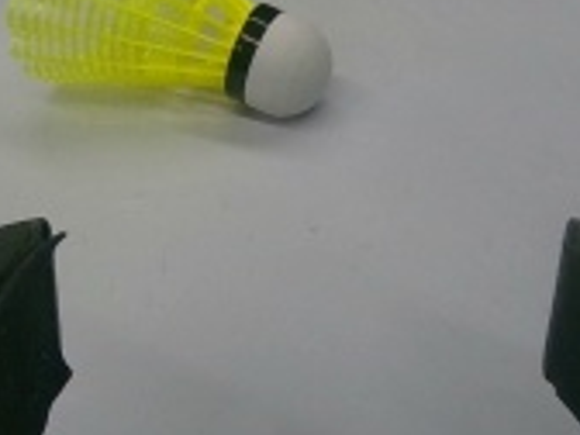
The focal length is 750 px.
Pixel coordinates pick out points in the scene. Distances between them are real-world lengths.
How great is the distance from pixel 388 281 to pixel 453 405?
3.3 centimetres

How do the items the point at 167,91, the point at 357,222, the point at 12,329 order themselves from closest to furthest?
the point at 12,329
the point at 357,222
the point at 167,91

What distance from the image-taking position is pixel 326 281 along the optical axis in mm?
165

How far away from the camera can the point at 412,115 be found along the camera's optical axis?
0.20 m

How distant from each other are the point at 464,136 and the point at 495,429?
85 millimetres

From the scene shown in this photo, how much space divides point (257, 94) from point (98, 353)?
7.9 centimetres

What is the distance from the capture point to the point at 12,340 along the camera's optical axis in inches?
3.12

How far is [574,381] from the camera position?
96 millimetres

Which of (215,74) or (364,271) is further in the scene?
(215,74)

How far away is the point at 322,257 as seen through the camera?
0.17 m

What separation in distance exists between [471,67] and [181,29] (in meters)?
0.08

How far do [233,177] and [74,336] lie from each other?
0.06 m

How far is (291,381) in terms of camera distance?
0.15 metres

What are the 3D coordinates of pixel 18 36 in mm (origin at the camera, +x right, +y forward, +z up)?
(-71, 195, 48)

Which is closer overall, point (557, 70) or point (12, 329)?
point (12, 329)

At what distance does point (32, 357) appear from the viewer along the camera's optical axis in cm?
8.5

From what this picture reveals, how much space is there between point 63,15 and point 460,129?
0.11 metres

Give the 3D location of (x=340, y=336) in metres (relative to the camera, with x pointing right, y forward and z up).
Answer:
(0.010, 0.155, -0.025)

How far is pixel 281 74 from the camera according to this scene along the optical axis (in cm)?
19.2

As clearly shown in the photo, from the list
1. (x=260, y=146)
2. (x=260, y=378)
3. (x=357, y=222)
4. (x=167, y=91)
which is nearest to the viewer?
(x=260, y=378)

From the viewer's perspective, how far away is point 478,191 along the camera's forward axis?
0.598 feet

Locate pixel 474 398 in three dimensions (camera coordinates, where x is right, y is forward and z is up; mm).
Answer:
(35, 143, -34)
